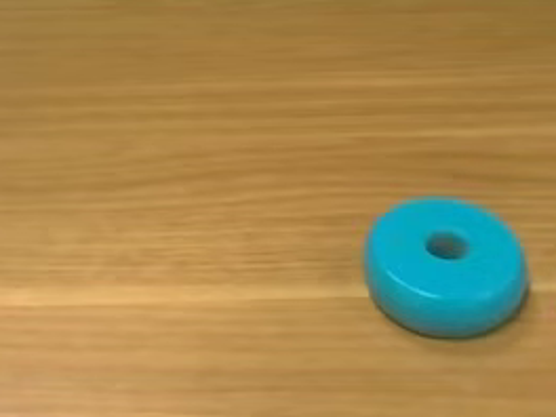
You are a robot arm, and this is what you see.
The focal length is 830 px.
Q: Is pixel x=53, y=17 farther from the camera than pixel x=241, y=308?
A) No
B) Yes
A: B) Yes
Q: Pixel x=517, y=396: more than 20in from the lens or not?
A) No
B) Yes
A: A) No
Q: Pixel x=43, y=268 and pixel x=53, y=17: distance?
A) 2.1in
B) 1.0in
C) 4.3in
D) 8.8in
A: D) 8.8in
